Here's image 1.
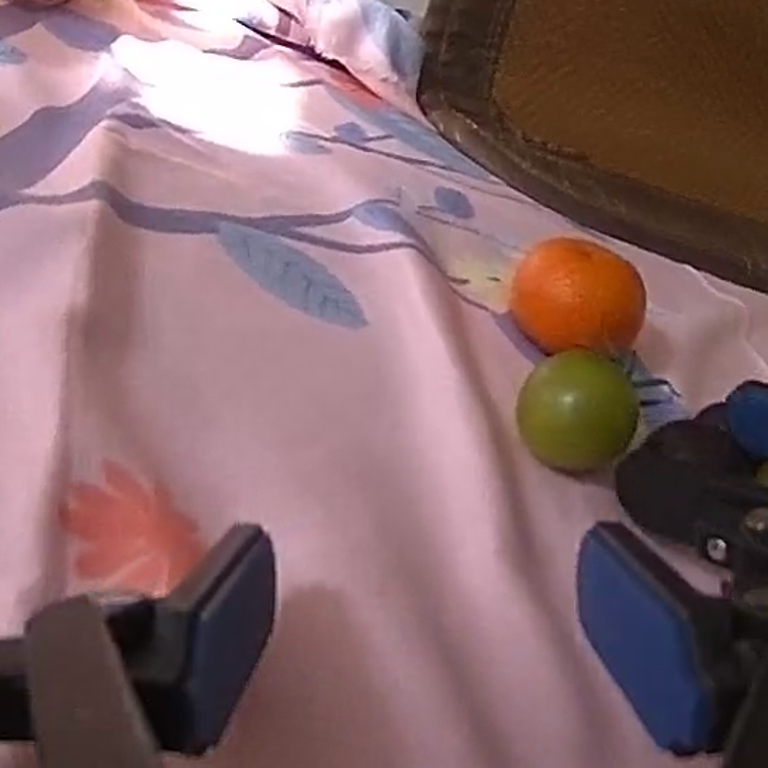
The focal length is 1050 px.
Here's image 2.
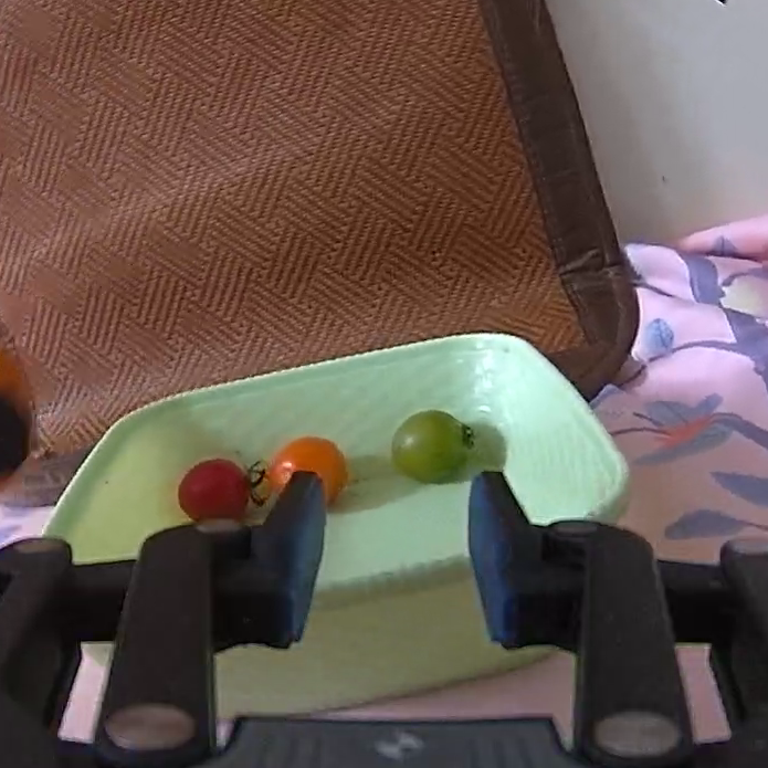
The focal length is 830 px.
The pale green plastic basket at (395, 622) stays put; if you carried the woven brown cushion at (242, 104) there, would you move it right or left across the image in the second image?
right
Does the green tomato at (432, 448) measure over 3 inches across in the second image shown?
no
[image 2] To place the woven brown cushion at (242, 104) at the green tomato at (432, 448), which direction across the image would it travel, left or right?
right
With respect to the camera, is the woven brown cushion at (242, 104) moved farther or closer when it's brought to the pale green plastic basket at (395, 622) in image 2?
closer
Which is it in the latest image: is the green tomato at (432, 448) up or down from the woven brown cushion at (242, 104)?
down
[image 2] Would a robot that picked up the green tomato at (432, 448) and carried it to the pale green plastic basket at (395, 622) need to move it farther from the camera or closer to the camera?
closer
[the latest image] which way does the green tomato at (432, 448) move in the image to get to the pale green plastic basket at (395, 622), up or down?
down
